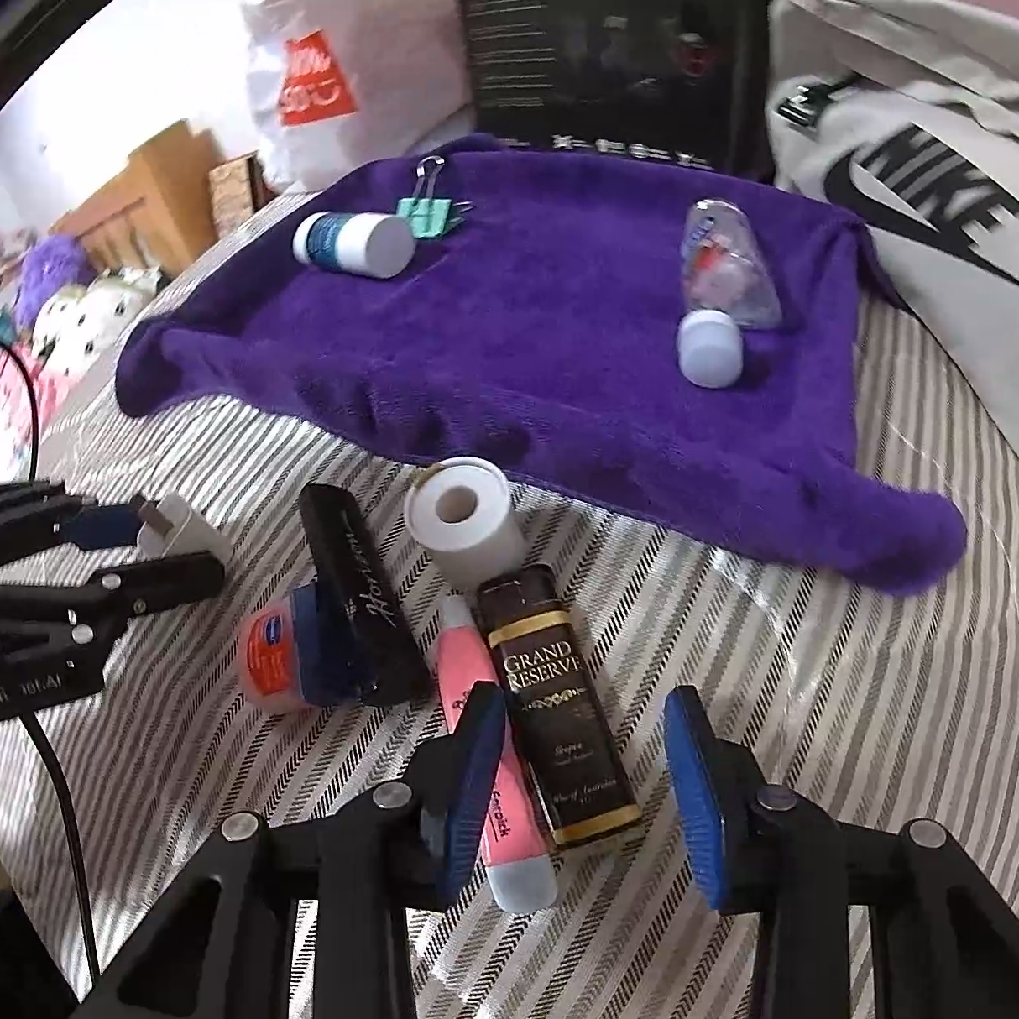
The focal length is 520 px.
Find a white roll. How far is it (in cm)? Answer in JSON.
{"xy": [459, 509], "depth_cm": 13.8}
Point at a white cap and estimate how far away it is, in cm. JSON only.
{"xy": [707, 335], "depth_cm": 16.6}
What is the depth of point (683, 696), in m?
0.110
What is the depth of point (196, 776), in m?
0.126
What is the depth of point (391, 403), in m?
0.152
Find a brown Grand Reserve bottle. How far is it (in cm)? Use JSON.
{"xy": [562, 737], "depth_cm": 12.4}
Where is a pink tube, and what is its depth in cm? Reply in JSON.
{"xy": [520, 873], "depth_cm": 10.7}
